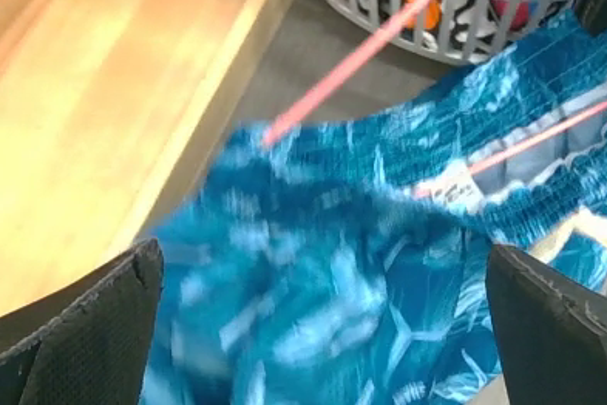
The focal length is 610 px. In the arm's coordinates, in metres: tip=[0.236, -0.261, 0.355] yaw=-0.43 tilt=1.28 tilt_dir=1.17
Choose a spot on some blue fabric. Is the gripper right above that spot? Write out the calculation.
Blue fabric: pixel (323, 334)
Going straight down, the gripper lands at: (360, 359)
Offset right in the image ≈ -0.019 m
Offset up in the image ≈ 0.010 m
Image right, in the arm's axes = (cos(yaw), sin(yaw)) = (cos(-0.43), sin(-0.43)) = (0.909, -0.417)
Image up, in the arm's axes = (-sin(yaw), cos(yaw)) = (0.417, 0.909)
Move = offset right * image right + offset up * image up = -0.019 * (0.909, -0.417) + 0.010 * (0.417, 0.909) = (-0.013, 0.017) m
Goal = tip + move = (0.236, -0.261) + (-0.013, 0.017) = (0.223, -0.244) m
Distance to move = sqrt((-0.013)^2 + 0.017^2) = 0.021 m
Lined up (within 0.02 m)? 0.021 >= 0.02, so no
